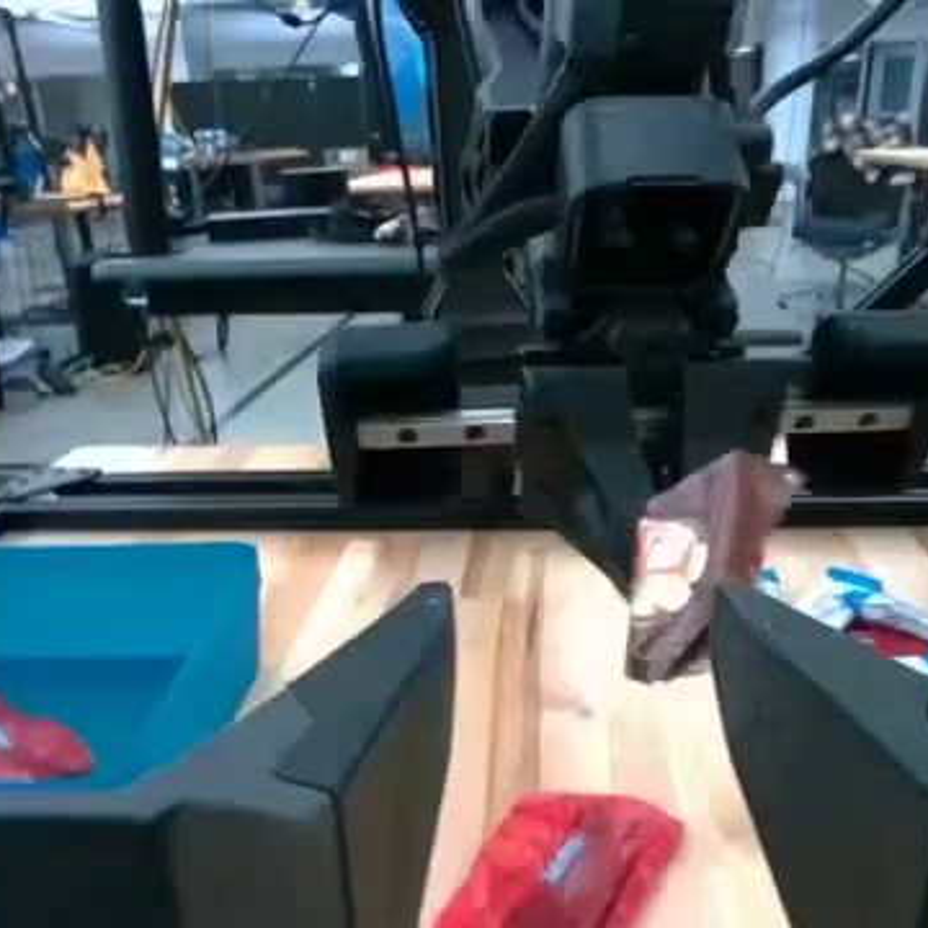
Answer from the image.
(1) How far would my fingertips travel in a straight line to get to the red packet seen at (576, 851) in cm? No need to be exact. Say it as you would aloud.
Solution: Twenty-five centimetres.
